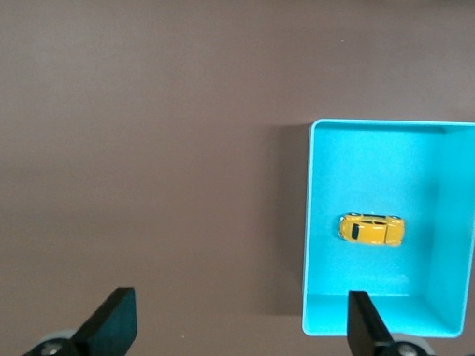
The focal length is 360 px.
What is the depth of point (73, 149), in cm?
58.6
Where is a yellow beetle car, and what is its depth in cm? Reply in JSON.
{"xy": [363, 228], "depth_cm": 56.4}
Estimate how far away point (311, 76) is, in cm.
56.8
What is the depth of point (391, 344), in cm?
11.1
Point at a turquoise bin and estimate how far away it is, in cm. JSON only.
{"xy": [412, 170], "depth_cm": 59.6}
